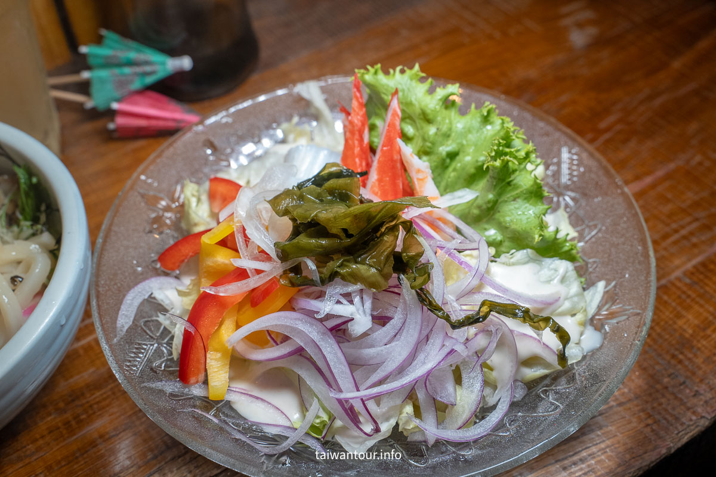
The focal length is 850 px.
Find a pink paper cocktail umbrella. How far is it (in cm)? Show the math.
Position in the image: (150, 115)
Endpoints: (114, 117), (200, 115)
Size in pixels = sqrt((200 - 114)^2 + (117 - 115)^2) = 86 px
Actual size: about 4.6 cm
Depth = focal length * actual size / size in pixels = 850 * 4.6 / 86 = 45.5 cm
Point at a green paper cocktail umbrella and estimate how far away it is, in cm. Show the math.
Position in the image: (122, 68)
Endpoints: (48, 81), (190, 57)
Size in pixels = sqrt((190 - 48)^2 + (81 - 57)^2) = 144 px
Actual size: about 7.9 cm
Depth = focal length * actual size / size in pixels = 850 * 7.9 / 144 = 46.6 cm
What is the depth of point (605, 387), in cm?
31.4
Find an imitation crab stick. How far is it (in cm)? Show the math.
Position in the image: (357, 133)
Endpoints: (355, 75), (362, 185)
Size in pixels = sqrt((362 - 355)^2 + (185 - 75)^2) = 110 px
Actual size: about 4.7 cm
Depth = focal length * actual size / size in pixels = 850 * 4.7 / 110 = 36.3 cm
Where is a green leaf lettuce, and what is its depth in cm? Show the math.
Position in the image: (469, 158)
Endpoints: (369, 67), (577, 259)
Size in pixels = sqrt((577 - 369)^2 + (259 - 67)^2) = 283 px
Actual size: about 12.1 cm
Depth = focal length * actual size / size in pixels = 850 * 12.1 / 283 = 36.3 cm
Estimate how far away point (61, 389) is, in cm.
35.4
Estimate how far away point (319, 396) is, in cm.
31.5
